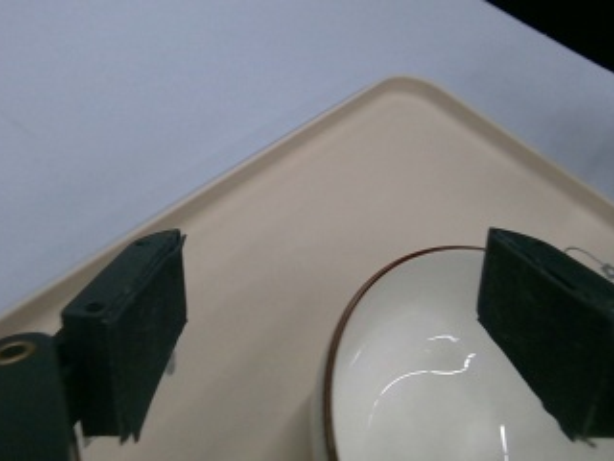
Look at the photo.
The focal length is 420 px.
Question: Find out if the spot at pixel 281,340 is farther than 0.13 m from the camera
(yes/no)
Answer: yes

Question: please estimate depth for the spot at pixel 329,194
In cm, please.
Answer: 23.2 cm

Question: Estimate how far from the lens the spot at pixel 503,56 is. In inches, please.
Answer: 14.7 in

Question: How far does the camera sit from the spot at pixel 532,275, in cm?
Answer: 8.6 cm

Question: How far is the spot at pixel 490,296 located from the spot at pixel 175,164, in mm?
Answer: 174 mm

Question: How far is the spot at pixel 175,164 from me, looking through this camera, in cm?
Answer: 22.1 cm

